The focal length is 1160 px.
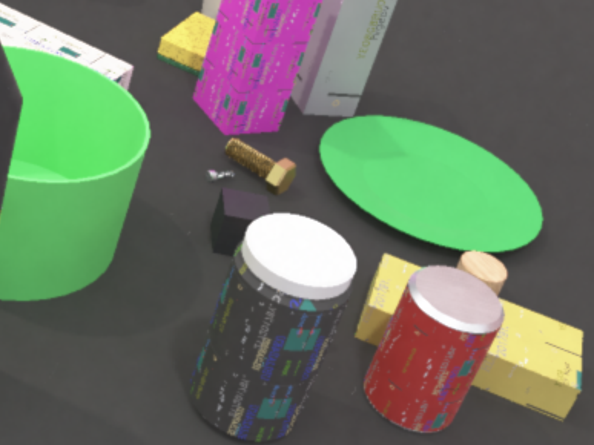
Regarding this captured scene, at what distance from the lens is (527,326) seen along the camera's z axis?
1001mm

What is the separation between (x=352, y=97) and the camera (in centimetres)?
127.9

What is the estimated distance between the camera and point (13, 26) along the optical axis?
1.15m

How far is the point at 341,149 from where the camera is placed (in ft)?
3.95

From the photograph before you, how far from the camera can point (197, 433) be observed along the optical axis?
83.0 cm

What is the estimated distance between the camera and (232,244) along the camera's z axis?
1.01 m

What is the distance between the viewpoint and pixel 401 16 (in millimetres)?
1583

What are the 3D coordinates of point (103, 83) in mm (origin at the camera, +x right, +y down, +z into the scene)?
(-164, -118, 970)

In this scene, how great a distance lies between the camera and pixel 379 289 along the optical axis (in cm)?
97.9

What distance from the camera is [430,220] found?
1159mm
